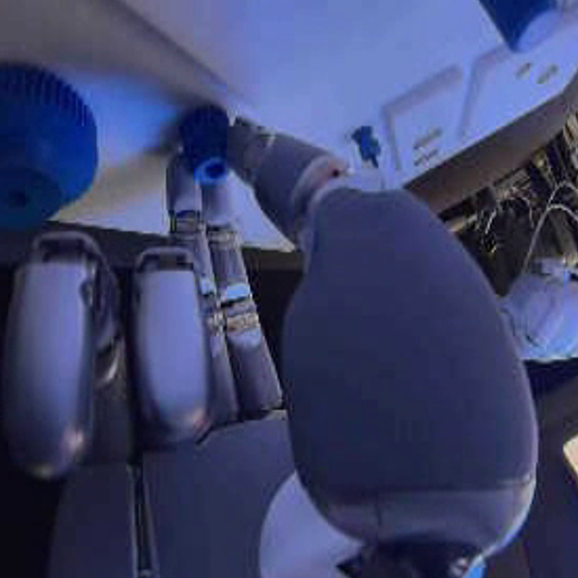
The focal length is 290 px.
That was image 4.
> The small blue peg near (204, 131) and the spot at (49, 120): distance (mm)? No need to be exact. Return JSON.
{"estimate_mm": 63}
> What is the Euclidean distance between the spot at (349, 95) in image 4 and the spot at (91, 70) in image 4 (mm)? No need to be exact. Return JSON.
{"estimate_mm": 118}
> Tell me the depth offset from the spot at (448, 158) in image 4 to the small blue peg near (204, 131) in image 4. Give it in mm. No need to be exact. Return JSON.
{"estimate_mm": -167}
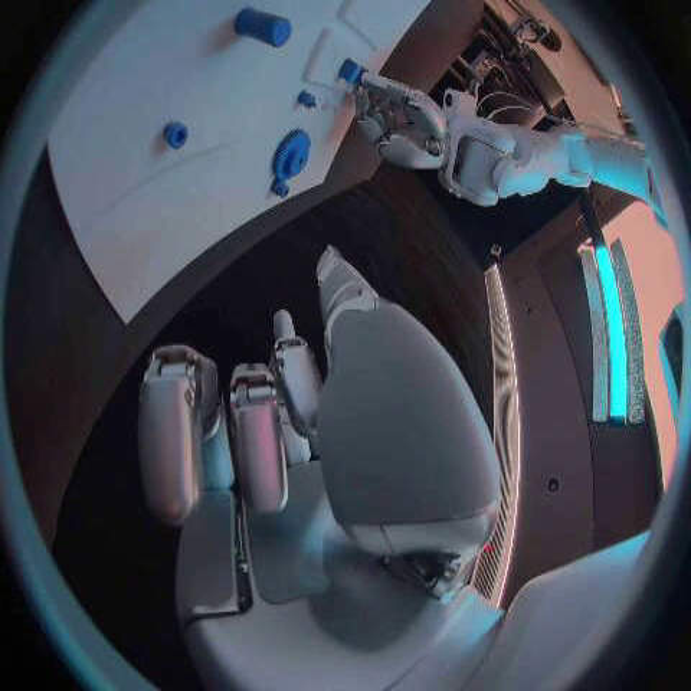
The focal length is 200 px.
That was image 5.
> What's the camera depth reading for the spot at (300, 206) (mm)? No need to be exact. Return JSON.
{"estimate_mm": 380}
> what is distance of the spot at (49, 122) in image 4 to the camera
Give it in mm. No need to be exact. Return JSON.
{"estimate_mm": 62}
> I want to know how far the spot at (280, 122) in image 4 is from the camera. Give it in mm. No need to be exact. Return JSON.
{"estimate_mm": 132}
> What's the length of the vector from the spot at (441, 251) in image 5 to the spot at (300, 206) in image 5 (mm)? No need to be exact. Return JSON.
{"estimate_mm": 1586}
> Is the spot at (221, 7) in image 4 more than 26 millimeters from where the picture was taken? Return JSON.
{"estimate": true}
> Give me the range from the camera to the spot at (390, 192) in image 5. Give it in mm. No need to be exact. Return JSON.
{"estimate_mm": 1372}
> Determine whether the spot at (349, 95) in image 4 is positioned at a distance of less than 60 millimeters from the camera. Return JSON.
{"estimate": false}
